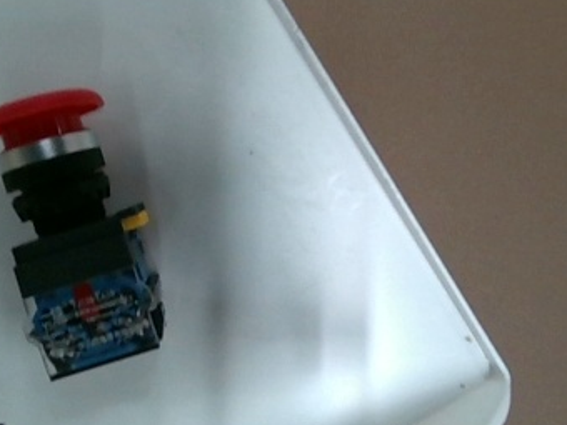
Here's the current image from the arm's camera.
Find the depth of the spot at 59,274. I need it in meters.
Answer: roughly 0.178 m
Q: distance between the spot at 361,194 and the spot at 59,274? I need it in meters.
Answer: roughly 0.099 m
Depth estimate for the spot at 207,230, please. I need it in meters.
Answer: roughly 0.212 m
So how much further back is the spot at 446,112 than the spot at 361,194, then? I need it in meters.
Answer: roughly 0.141 m
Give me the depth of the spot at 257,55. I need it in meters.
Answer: roughly 0.212 m
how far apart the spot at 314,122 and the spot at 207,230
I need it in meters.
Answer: roughly 0.050 m
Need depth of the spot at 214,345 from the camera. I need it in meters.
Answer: roughly 0.213 m
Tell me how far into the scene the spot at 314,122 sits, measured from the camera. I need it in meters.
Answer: roughly 0.214 m
